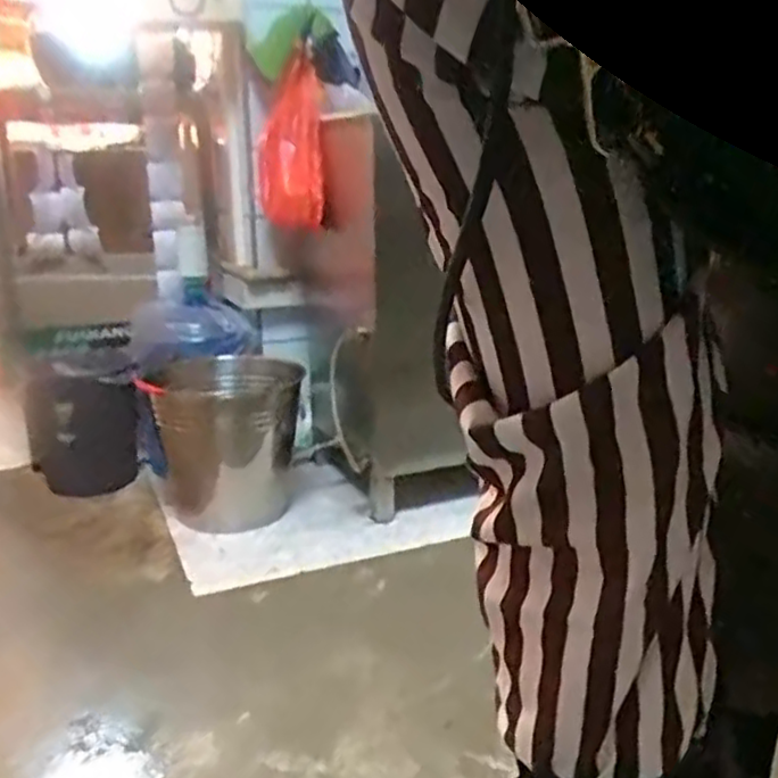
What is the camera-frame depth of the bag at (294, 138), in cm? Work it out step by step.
Edge pixels: (300, 49), (300, 229)
Physical span across the view: about 39.0 cm
Apparent span = 229 - 49 = 180 px
Focal length: about 770 px
Distance from the camera = focal length * physical span / apparent span = 770 * 39.0 / 180 = 166.8 cm
